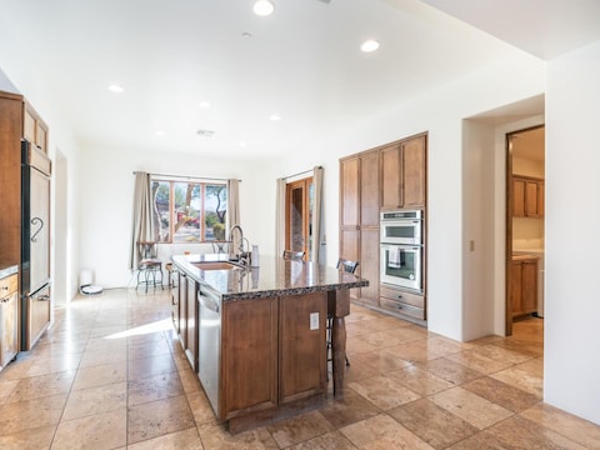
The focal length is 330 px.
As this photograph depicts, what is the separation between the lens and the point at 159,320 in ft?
14.2

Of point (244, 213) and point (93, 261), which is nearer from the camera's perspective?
point (93, 261)

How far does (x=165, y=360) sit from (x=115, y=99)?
10.6 feet

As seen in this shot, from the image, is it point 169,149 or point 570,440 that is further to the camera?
point 169,149

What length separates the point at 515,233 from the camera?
5.70 m

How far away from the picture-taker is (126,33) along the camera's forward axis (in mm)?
2634

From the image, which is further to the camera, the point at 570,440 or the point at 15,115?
the point at 15,115

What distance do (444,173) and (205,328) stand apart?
3148 millimetres

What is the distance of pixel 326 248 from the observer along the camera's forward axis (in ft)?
19.8

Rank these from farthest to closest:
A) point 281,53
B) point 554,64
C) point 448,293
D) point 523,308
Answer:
point 523,308 → point 448,293 → point 281,53 → point 554,64

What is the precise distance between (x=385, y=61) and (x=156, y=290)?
5.57m

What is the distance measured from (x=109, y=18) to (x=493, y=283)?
4.69 m

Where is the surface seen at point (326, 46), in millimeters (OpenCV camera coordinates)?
(230, -1600, 2976)

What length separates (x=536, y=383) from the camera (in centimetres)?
284

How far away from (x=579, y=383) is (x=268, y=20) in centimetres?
341

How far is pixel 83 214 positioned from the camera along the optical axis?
6.21 meters

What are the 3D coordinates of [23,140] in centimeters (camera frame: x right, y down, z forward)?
(-255, -78, 284)

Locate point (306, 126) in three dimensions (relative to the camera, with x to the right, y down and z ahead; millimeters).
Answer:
(93, -1612, 5421)

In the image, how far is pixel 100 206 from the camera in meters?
6.38

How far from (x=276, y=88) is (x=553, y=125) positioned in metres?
2.63

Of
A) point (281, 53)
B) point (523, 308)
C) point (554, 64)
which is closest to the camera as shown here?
point (554, 64)

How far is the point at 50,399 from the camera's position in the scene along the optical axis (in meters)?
2.30

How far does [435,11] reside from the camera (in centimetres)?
255
